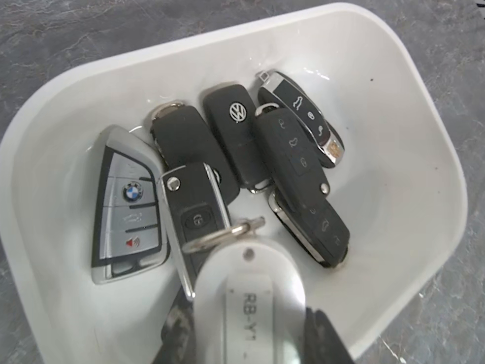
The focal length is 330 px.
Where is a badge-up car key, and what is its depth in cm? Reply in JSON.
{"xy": [129, 241], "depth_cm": 17.9}
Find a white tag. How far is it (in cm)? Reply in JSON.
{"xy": [247, 314], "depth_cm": 8.6}
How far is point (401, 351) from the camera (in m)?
0.248
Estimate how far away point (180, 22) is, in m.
0.239
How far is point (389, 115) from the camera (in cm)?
25.7
